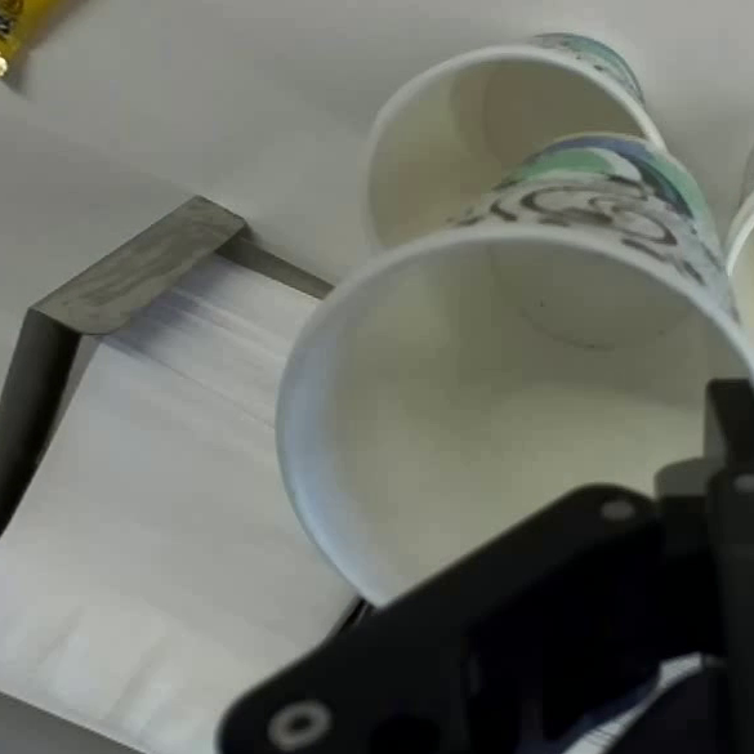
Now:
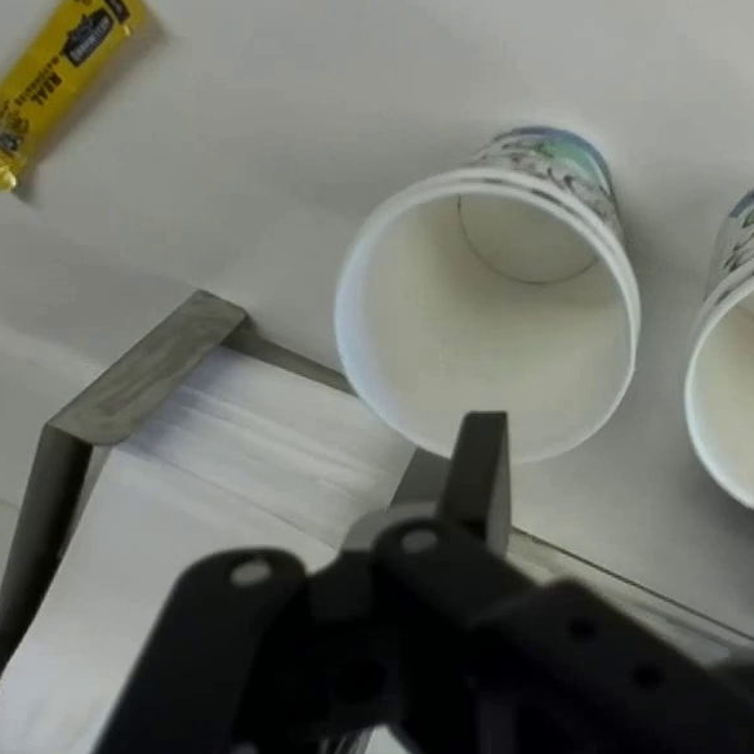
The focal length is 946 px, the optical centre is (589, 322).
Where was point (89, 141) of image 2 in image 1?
[87, 27]
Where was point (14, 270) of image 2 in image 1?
[1, 165]
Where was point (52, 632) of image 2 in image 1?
[26, 541]
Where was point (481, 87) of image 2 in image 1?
out of view
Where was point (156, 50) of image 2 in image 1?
out of view
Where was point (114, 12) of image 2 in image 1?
out of view
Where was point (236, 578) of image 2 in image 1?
on the gripper
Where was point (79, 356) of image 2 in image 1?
[66, 262]
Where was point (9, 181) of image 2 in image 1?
out of view
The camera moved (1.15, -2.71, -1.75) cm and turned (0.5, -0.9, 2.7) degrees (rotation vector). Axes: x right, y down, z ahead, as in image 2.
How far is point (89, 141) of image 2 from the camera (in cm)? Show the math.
Match in image 1: (87, 27)
Lens distortion: small
Without the rotation = (87, 27) rotated by (-0.5, 0.9, -2.7) degrees = (94, 62)
Parallax in y = 62 - 141 = -79 px
Pixels from centre = 62 - 322 = -260 px
Depth = (focal length · move down - pixels from centre · move ahead) / parallax = (946 · (-2.71) - (-260) · (-1.75)) / (-79) = (-2563.66 - 455) / (-79) = -3018.66 / (-79) = 38.2 cm
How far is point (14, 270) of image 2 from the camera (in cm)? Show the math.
Match in image 1: (1, 165)
Lens distortion: small
Without the rotation = (1, 165) rotated by (-0.5, 0.9, -2.7) degrees = (16, 202)
Parallax in y = 202 - 270 = -68 px
Pixels from centre = 202 - 322 = -120 px
Depth = (focal length · move down - pixels from centre · move ahead) / parallax = (946 · (-2.71) - (-120) · (-1.75)) / (-68) = (-2563.66 - 210) / (-68) = -2773.66 / (-68) = 40.8 cm
